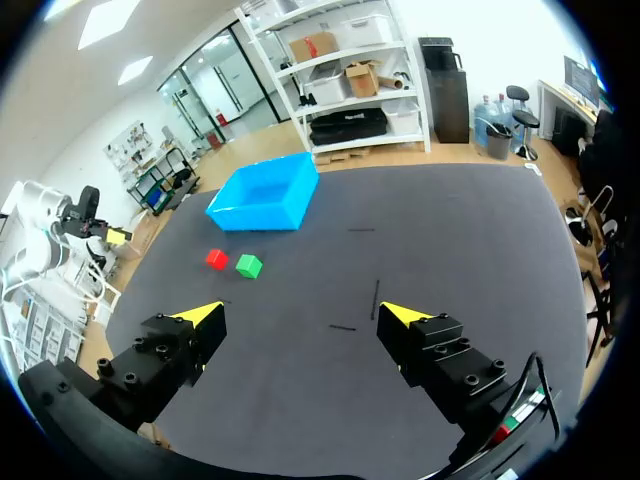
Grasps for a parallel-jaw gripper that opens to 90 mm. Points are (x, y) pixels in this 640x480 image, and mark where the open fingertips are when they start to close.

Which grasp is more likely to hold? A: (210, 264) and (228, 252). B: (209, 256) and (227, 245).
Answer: A

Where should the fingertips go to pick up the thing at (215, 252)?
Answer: [[208, 268], [231, 253]]

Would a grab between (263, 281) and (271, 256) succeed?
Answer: No

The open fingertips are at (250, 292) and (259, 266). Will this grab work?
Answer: No

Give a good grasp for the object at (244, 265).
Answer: [[237, 286], [254, 251]]

